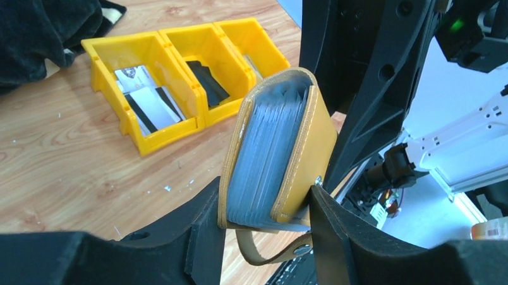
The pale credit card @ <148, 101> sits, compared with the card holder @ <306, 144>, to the left in the photo.
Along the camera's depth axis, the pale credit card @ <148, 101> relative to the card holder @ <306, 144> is farther.
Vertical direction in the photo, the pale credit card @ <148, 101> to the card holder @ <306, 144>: down.
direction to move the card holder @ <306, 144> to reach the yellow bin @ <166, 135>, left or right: left
